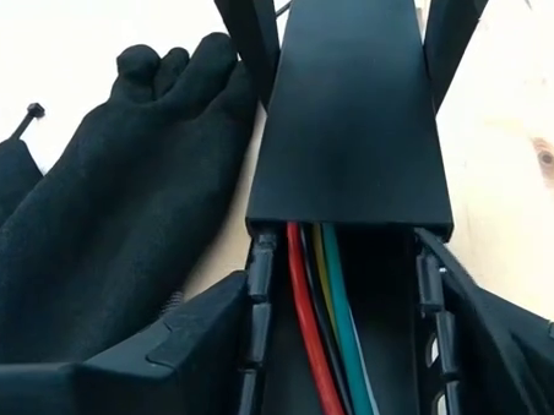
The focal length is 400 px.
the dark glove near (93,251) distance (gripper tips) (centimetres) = 9.4
